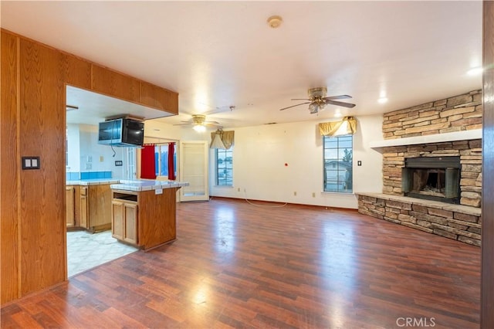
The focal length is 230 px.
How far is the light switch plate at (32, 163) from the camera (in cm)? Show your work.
Edges: (21, 162), (40, 162)
Real size ≈ 17.7 cm
Size in the image = 40 − 21 = 19 px
Distance = focal length × real size / size in the image = 230 × 17.7 / 19 = 214.3 cm
